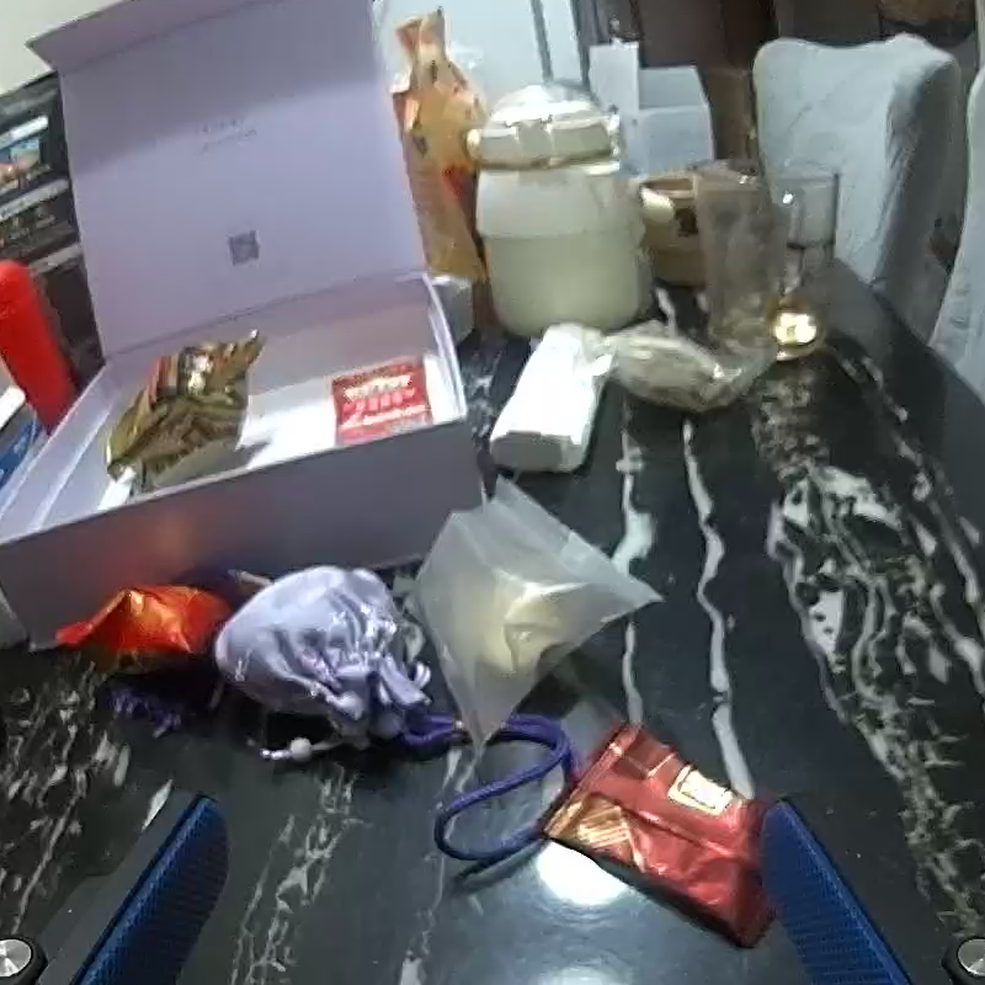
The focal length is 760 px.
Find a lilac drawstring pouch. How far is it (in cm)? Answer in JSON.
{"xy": [320, 664], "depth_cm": 22.9}
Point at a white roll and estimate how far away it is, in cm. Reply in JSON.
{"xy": [547, 397], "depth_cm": 36.3}
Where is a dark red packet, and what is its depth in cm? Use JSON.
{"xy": [664, 830], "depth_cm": 18.8}
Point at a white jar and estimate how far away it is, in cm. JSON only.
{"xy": [554, 237], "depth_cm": 40.5}
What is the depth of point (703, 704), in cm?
23.0
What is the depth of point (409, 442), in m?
0.280
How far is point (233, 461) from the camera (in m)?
0.407
